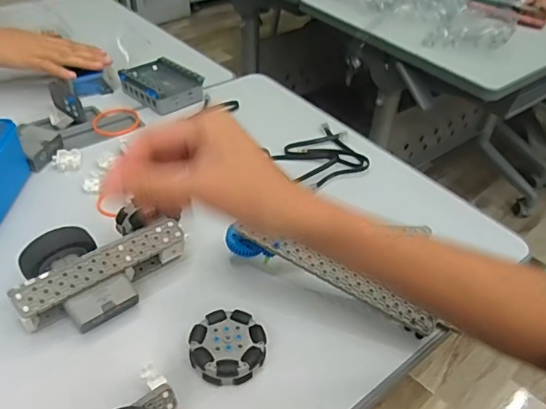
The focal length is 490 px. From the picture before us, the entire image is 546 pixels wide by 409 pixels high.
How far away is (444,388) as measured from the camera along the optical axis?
1082 mm

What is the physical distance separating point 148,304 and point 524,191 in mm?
1388

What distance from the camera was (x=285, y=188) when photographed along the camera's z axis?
0.312 metres

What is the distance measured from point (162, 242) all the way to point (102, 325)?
8.9 centimetres

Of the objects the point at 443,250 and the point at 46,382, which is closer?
the point at 443,250

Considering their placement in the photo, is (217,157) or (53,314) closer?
(217,157)

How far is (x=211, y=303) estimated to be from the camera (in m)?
0.451

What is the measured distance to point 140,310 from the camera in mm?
441

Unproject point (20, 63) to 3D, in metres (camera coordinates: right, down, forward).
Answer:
(-0.332, -0.184, 0.665)

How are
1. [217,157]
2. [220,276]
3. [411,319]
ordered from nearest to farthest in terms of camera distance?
[217,157]
[411,319]
[220,276]

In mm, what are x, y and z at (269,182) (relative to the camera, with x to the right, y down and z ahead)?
(-2, -13, 310)

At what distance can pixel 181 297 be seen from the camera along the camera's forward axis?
17.74 inches

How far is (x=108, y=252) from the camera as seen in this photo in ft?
1.419

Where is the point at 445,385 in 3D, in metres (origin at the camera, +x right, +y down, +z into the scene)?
(0.394, 0.414, 1.081)

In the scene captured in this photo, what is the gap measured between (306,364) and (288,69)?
4.338 feet

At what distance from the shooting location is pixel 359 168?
61.8 centimetres

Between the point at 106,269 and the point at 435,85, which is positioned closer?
the point at 106,269

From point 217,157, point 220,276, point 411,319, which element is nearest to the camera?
point 217,157

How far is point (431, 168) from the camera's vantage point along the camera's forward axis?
1.641 metres

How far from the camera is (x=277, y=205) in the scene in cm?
31.1

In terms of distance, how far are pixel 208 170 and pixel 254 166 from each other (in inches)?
1.13

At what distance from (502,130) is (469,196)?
23.7 cm

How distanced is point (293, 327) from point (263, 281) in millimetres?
58
